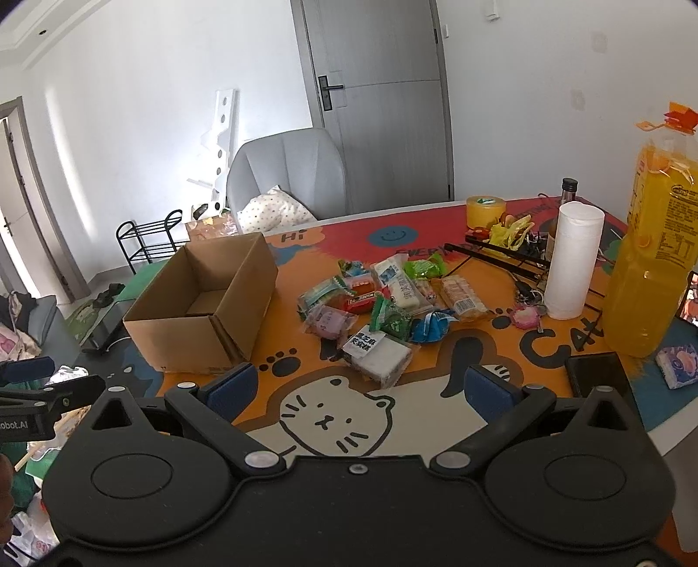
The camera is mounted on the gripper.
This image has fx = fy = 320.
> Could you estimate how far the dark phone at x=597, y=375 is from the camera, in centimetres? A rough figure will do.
Approximately 28 cm
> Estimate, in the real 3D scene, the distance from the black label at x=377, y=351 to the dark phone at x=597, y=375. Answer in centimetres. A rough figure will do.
Approximately 25 cm
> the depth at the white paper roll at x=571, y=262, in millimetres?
Approximately 326 mm
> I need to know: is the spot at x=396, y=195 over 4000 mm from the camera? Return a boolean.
False
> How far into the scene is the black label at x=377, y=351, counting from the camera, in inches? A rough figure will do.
Approximately 14 in
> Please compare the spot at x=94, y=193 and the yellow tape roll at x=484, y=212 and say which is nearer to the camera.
The yellow tape roll at x=484, y=212
